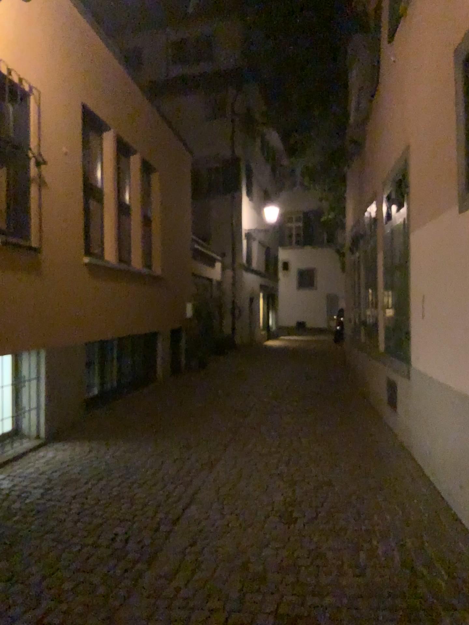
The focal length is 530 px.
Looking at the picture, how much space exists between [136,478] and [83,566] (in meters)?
1.43

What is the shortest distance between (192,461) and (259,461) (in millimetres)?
624

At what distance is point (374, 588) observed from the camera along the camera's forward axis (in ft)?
9.08

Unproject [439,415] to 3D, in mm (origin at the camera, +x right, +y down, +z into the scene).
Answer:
(1649, 875, 4203)

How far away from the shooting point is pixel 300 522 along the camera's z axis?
3598 millimetres

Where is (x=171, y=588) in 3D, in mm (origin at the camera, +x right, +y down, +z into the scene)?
(-338, 1531, 2844)

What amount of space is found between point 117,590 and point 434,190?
11.8 feet

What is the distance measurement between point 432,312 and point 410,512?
1620 mm

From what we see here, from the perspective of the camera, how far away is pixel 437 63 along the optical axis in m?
3.94

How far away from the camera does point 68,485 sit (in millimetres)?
4277

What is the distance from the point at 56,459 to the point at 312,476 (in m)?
2.37

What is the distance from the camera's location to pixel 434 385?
4320 millimetres

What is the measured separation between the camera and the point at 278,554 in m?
3.17

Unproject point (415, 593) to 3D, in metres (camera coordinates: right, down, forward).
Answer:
(0.93, 1.48, 2.70)

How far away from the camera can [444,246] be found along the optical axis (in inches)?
162

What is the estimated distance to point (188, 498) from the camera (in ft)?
13.4

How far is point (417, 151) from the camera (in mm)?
4355
